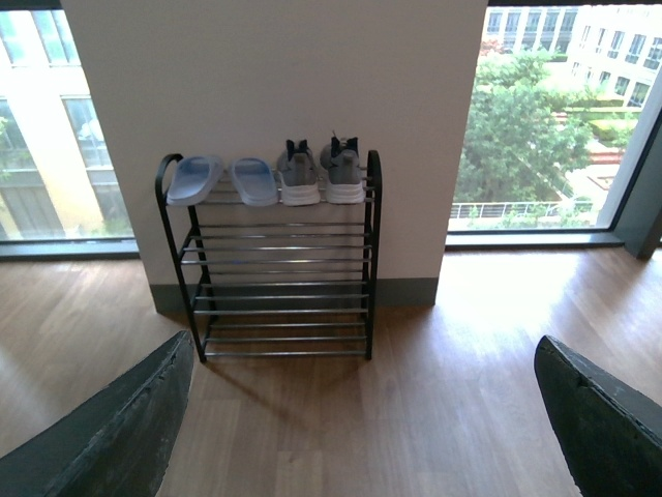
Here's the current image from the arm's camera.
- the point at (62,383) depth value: 1.06 metres
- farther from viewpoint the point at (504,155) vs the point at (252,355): The point at (504,155)
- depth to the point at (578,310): 1.32 metres
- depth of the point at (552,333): 1.22 metres
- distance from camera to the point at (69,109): 1.35 metres
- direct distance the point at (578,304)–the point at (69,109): 1.80 metres
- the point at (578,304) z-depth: 1.34 metres
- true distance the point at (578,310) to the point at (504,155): 0.61 metres
